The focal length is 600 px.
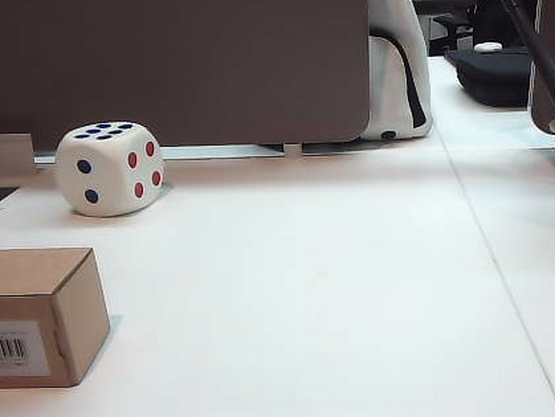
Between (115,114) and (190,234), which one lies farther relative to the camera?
(115,114)

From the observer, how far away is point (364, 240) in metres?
0.547

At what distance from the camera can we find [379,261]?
19.97 inches

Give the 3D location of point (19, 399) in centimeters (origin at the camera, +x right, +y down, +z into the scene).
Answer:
(-15.7, 11.7, 38.7)

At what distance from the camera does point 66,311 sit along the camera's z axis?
0.384 m

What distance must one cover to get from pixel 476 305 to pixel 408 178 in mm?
272

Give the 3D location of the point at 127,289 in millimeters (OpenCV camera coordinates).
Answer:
(-120, 65, 501)

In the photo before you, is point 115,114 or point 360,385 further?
point 115,114

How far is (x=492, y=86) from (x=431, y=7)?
259.9 cm

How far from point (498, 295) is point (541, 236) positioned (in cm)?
11.6

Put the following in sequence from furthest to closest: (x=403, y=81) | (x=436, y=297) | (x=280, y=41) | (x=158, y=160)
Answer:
(x=403, y=81)
(x=280, y=41)
(x=158, y=160)
(x=436, y=297)

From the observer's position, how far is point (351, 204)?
62.8 centimetres

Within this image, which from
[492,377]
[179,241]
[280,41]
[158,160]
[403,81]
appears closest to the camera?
[492,377]

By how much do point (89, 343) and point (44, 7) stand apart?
18.84 inches

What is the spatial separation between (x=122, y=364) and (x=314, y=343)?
0.417ft

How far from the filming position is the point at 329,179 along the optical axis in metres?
0.699

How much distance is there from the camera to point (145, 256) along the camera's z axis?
0.555 m

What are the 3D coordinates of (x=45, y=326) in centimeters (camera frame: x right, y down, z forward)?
(-13.8, 7.1, 37.8)

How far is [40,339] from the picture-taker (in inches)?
15.03

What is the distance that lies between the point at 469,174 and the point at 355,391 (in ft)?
1.285

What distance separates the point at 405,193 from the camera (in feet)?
2.110

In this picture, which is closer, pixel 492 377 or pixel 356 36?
pixel 492 377

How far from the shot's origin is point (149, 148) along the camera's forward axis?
66.0 cm
